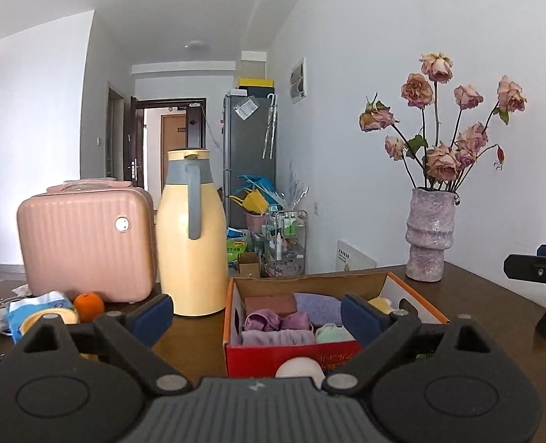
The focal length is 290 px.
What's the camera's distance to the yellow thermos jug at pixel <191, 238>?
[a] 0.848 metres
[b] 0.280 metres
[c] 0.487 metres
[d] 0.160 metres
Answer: [c] 0.487 metres
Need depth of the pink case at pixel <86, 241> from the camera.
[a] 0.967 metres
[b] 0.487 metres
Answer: [b] 0.487 metres
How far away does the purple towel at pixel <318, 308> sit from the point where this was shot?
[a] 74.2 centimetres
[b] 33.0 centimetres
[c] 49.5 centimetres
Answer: [c] 49.5 centimetres
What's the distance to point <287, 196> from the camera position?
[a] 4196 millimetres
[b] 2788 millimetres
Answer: [b] 2788 millimetres
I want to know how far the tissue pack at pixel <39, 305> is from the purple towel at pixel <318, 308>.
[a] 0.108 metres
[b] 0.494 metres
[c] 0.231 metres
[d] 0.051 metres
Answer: [b] 0.494 metres
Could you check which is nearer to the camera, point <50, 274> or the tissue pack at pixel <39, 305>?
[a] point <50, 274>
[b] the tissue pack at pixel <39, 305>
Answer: [b] the tissue pack at pixel <39, 305>
